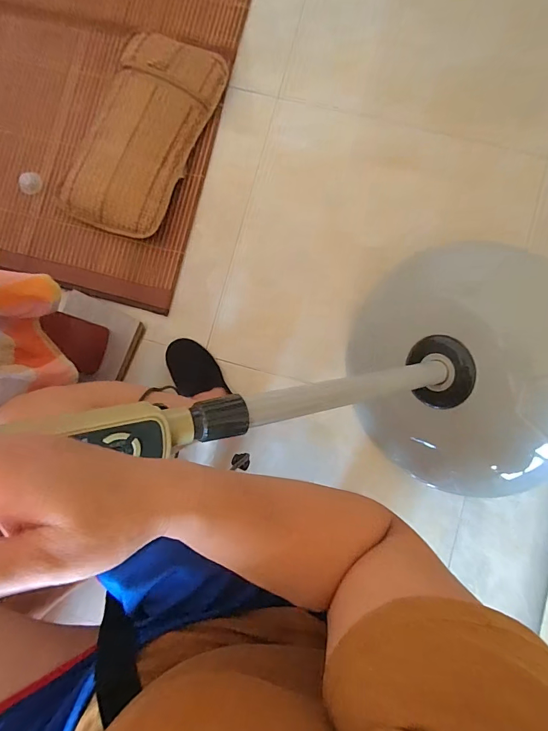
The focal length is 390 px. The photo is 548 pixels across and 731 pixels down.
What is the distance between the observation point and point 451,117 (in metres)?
1.001

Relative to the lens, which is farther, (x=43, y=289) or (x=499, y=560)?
(x=499, y=560)

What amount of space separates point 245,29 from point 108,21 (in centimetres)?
31.1

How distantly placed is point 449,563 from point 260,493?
74.5 centimetres

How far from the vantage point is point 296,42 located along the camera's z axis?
2.933 feet

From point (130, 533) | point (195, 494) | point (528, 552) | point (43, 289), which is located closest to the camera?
point (130, 533)

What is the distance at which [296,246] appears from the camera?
0.842 m

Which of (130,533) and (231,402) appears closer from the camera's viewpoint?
(130,533)

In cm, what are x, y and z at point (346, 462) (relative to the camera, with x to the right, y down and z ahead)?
(14.5, 19.3, 77.9)

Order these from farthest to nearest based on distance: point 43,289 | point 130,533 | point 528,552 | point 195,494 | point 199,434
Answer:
point 528,552 > point 43,289 > point 199,434 > point 195,494 > point 130,533

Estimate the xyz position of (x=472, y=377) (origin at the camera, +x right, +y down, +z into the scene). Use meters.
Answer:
(0.305, 0.018, 0.600)

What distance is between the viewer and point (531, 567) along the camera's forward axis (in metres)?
0.782

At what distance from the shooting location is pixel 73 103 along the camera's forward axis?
0.875 m

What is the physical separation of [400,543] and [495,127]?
110.0 cm

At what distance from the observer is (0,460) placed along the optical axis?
16.3 centimetres

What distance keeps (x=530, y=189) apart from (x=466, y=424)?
54.9 cm

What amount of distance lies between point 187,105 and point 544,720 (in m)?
1.016

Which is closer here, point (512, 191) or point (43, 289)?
point (43, 289)

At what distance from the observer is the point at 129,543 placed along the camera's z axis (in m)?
0.185

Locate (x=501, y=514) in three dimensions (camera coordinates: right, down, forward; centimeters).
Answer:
(46.1, 30.3, 79.3)

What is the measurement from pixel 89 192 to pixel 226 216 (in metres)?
0.292

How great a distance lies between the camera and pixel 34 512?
163 mm

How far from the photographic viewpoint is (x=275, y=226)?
0.851 meters
